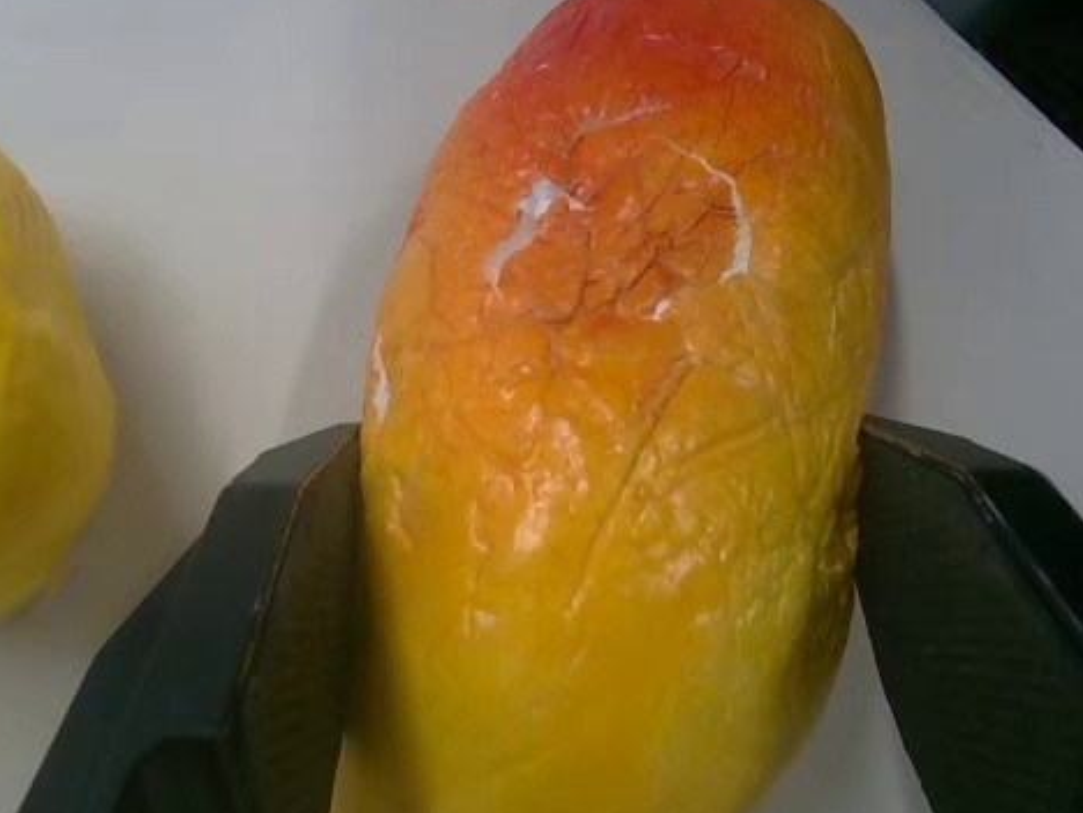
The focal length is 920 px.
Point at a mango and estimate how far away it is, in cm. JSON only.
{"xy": [623, 450], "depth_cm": 7.4}
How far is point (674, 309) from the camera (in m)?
0.079
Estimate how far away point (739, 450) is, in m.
0.075
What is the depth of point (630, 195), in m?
0.083
